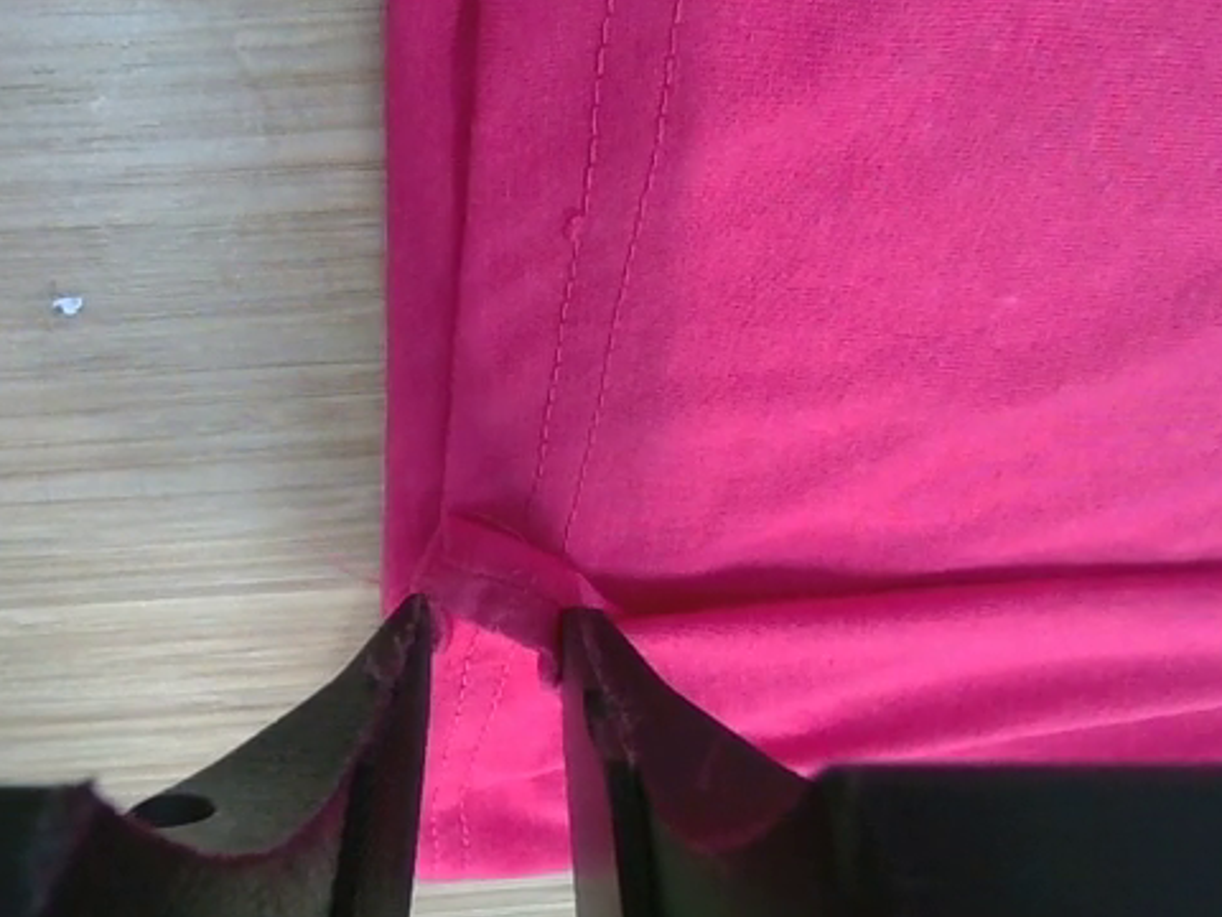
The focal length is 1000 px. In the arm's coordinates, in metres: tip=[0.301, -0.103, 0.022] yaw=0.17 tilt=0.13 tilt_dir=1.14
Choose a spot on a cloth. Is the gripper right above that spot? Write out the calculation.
Cloth: pixel (864, 235)
Spot straight below the gripper: (501, 619)
Error right in the picture ≈ 0.044 m
Error up in the picture ≈ 0.058 m
Picture right, in the arm's axes = (cos(yaw), sin(yaw)) = (cos(0.17), sin(0.17)) = (0.986, 0.169)
Picture up, in the arm's axes = (-sin(yaw), cos(yaw)) = (-0.169, 0.986)
Move = error right × picture right + error up × picture up = 0.044 × (0.986, 0.169) + 0.058 × (-0.169, 0.986) = (0.034, 0.065) m
Goal = tip + move = (0.301, -0.103) + (0.034, 0.065) = (0.335, -0.038) m
Distance to move = √(0.034² + 0.065²) = 0.073 m
Lined up (within 0.02 m)? 0.073 ≥ 0.02, so no
